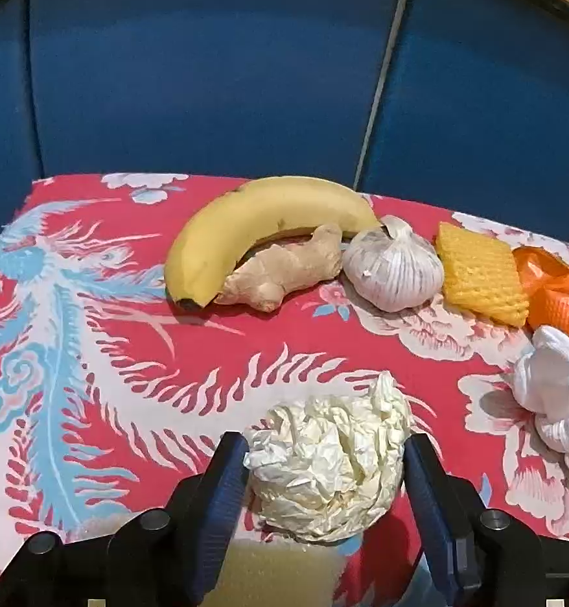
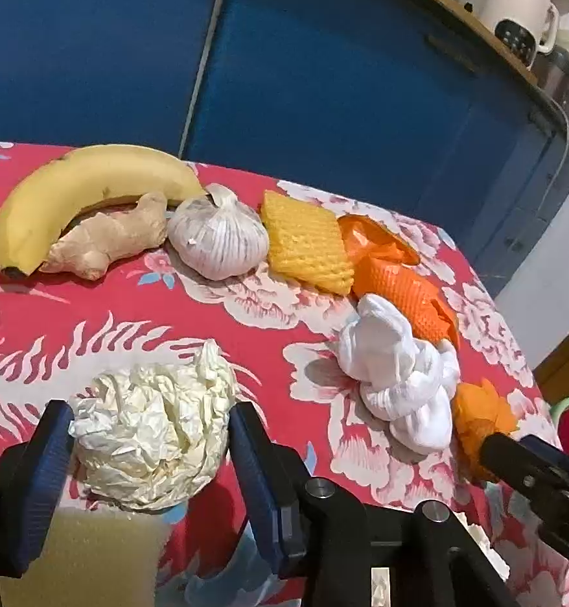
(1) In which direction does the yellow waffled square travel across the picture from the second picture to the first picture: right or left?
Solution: right
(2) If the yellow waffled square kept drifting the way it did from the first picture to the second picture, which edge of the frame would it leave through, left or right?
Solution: left
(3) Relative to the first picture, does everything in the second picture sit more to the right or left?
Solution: left
